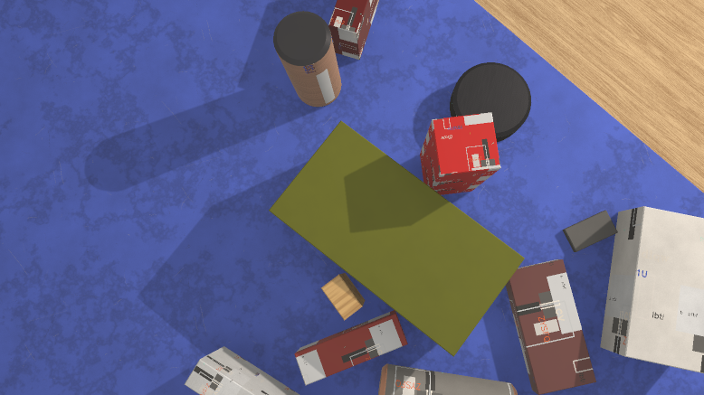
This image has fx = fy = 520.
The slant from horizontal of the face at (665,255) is 0°.
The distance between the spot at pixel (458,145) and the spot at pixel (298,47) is 17 cm.
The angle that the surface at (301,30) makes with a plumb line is 90°.
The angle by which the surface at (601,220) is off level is 0°.
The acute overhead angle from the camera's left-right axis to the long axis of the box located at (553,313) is 78°.
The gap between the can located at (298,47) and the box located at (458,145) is 11 cm.
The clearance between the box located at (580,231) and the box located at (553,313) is 2 cm.
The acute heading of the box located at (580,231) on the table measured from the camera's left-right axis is 24°.
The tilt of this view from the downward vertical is 8°.
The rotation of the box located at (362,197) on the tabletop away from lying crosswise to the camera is 38°.
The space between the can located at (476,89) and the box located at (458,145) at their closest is 1 cm.
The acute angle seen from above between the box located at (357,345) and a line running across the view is 21°.
